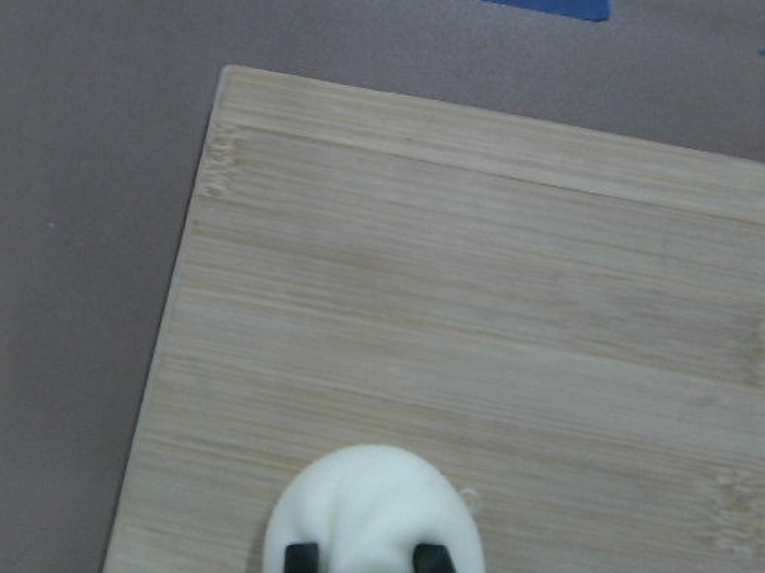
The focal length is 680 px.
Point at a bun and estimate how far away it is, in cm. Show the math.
Pixel: (375, 498)
Endpoints: (272, 509), (468, 509)
Size in pixels = 468 − 272 = 196 px
Real size ≈ 4.9 cm
Distance = focal length × real size / size in pixels = 680 × 4.9 / 196 = 17.0 cm
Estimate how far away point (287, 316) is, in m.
0.191
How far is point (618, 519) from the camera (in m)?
0.182
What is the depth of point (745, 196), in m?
0.200
